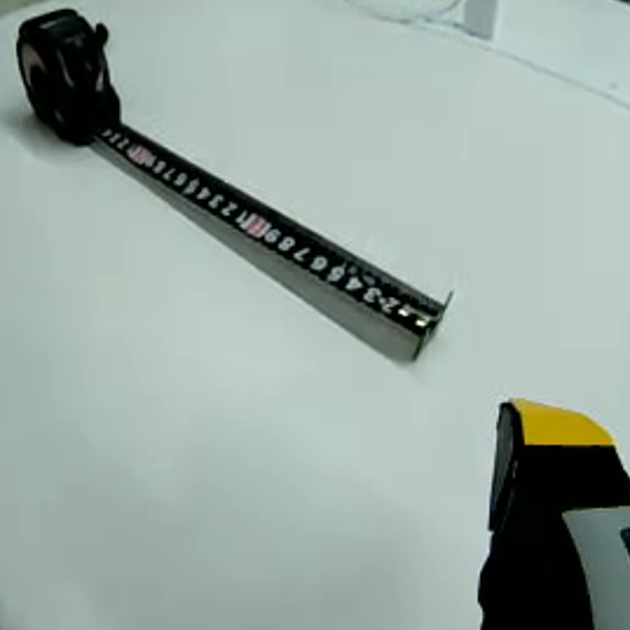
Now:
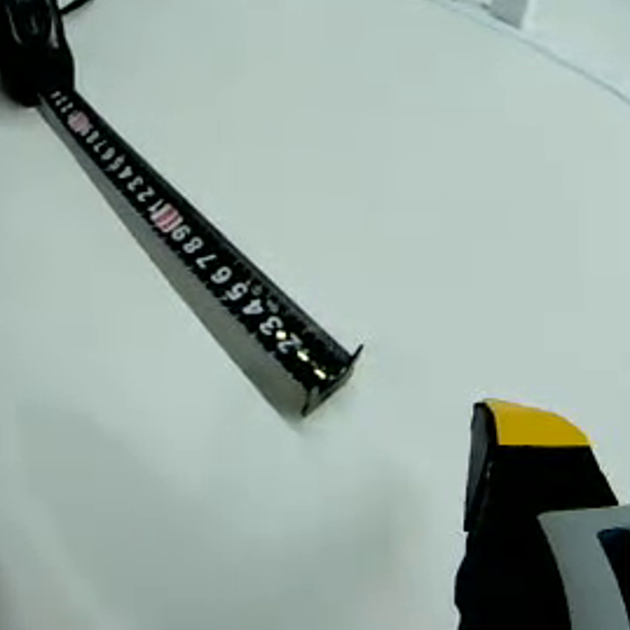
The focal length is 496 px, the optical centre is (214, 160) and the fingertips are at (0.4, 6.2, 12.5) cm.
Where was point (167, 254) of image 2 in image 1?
[266, 255]
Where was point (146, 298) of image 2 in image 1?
[243, 292]
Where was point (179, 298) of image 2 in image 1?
[282, 288]
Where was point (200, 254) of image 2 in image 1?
[295, 250]
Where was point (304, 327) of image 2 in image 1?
[398, 291]
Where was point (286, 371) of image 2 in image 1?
[398, 326]
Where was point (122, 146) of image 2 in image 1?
[194, 170]
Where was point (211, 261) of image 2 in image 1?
[307, 253]
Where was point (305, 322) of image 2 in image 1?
[399, 286]
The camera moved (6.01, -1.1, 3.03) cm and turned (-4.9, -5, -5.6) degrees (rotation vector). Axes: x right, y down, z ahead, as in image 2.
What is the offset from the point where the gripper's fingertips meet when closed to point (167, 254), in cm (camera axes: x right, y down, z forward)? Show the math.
Match in image 1: (266, 255)
Lens distortion: small
With the camera's turn undone = (266, 255) rotated by (4.9, 5, 5.6) degrees = (302, 219)
Parallax in x = 302 − 167 = 135 px
Pixels from centre = 302 − 214 = 88 px
Depth = (focal length × move right − pixels from centre × move ahead) / parallax = (496 × 6.01 − 88 × 3.03) / 135 = (2980.96 − 266.64) / 135 = 2714.32 / 135 = 20.1 cm
Right of the camera = (x − centre x) × depth / focal length = (167 − 214) × 20.1 / 496 = -1.9 cm
Down from the camera = (y − centre y) × depth / focal length = (254 − 160) × 20.1 / 496 = 3.8 cm
Offset = (right, down, depth) − fingertips = (-1.9, 3.8, 20.1) − (0.4, 6.2, 12.5) = (-2.3, -2.4, 7.6) cm
Between the fingers? no
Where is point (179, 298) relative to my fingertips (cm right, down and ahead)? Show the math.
Match in image 1: (282, 288)
Lens distortion: small
With the camera's turn undone = (282, 288) rotated by (4.9, 5, 5.6) degrees = (314, 253)
Parallax in x = 314 − 179 = 135 px
Pixels from centre = 314 − 214 = 100 px
Depth = (focal length × move right − pixels from centre × move ahead) / parallax = (496 × 6.01 − 100 × 3.03) / 135 = (2980.96 − 303) / 135 = 2677.96 / 135 = 19.8 cm
Right of the camera ≈ -1.5 cm
Down from the camera ≈ 5.7 cm
Offset = (right, down, depth) − fingertips = (-1.5, 5.7, 19.8) − (0.4, 6.2, 12.5) = (-1.9, -0.5, 7.3) cm
Between the fingers? no
